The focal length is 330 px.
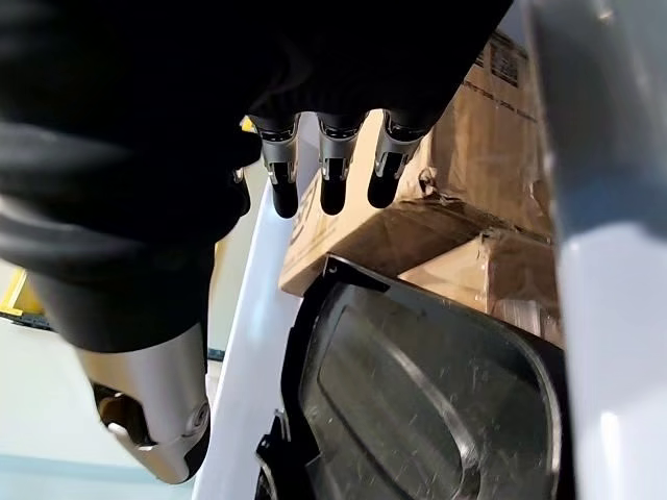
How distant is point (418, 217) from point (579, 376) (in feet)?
0.609

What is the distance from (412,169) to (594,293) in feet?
0.574

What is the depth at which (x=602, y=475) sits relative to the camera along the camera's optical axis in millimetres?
105

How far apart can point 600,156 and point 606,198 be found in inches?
0.71

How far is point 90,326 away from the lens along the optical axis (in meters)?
0.064

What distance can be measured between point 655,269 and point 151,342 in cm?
15.1

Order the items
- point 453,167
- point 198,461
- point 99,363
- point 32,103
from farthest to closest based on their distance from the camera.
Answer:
point 453,167 → point 198,461 → point 99,363 → point 32,103

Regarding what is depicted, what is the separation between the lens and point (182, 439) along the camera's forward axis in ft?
0.292

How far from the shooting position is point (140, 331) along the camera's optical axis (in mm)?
68

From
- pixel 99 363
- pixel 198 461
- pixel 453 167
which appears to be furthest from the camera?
pixel 453 167

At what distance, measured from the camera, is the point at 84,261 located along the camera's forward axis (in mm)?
54

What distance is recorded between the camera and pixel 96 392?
0.249 ft

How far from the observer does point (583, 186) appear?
13.0 centimetres

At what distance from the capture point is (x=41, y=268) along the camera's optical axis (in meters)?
0.054

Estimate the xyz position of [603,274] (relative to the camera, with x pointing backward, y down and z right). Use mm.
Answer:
(-119, 3, 103)

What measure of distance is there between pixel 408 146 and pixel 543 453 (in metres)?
0.135

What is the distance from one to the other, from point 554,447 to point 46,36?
0.570ft

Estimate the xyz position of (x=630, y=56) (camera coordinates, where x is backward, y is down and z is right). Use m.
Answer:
(-0.126, -0.082, 0.122)

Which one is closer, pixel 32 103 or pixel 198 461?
pixel 32 103

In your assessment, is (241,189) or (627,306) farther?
(627,306)

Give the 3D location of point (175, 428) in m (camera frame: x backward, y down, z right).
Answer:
(-0.086, 0.042, -0.037)

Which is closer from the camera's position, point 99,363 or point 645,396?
point 99,363

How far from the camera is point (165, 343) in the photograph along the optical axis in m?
0.072
